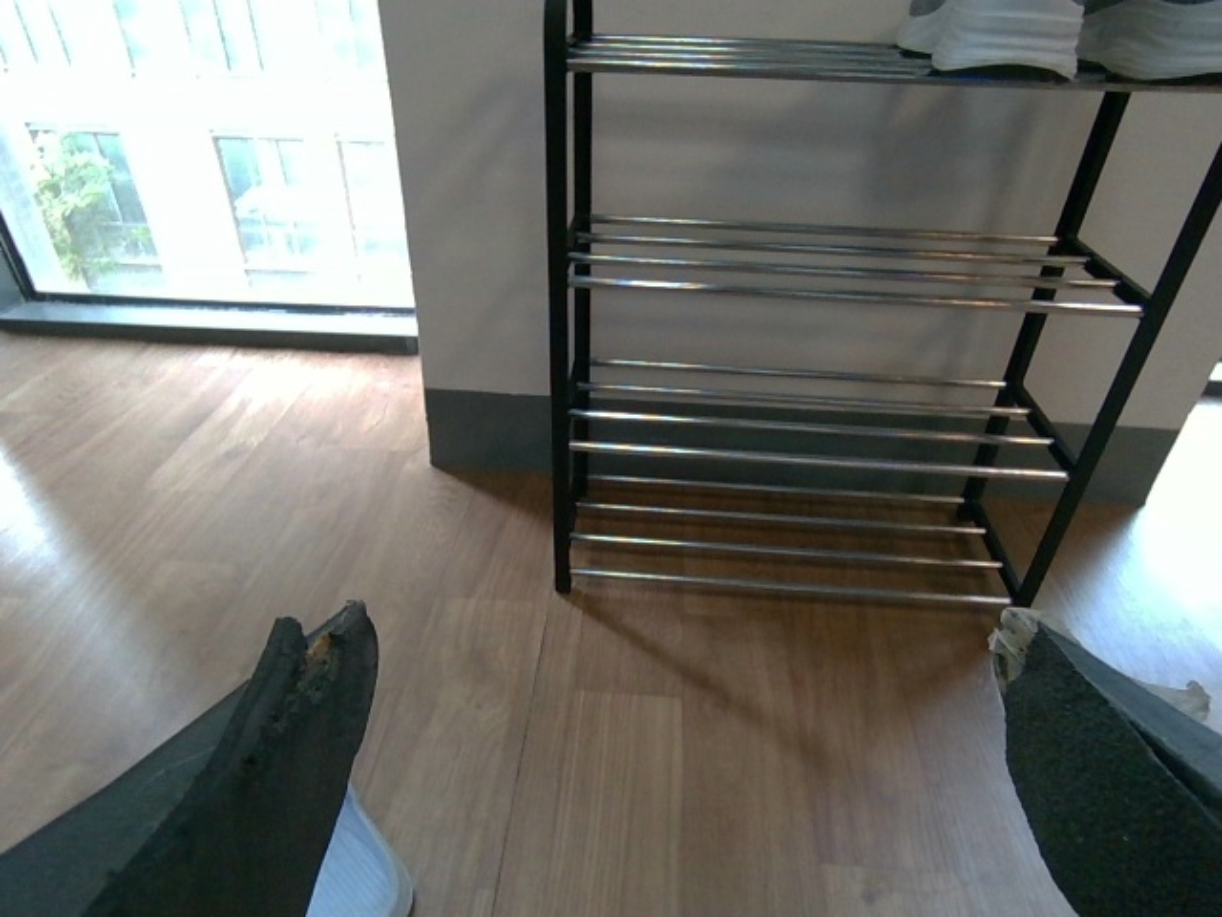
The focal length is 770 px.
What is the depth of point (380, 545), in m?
0.894
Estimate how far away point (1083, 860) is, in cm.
8.1
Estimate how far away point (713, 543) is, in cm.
88.2
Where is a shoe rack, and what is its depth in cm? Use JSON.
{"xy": [791, 516], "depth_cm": 90.6}
